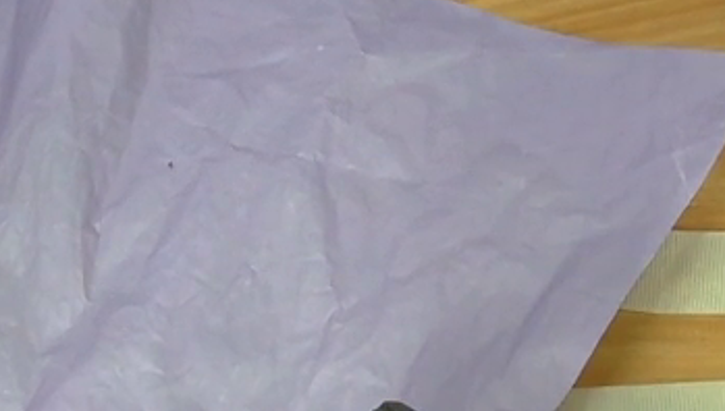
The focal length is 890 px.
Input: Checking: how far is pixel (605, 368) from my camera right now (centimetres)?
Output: The estimated depth of pixel (605, 368) from the camera is 25.7 cm.
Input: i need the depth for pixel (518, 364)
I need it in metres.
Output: The estimated depth of pixel (518, 364) from the camera is 0.252 m.
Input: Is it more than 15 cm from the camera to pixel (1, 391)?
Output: Yes.
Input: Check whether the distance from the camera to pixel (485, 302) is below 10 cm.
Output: No.
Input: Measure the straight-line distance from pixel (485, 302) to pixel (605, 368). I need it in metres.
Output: From pixel (485, 302) to pixel (605, 368) it is 0.036 m.
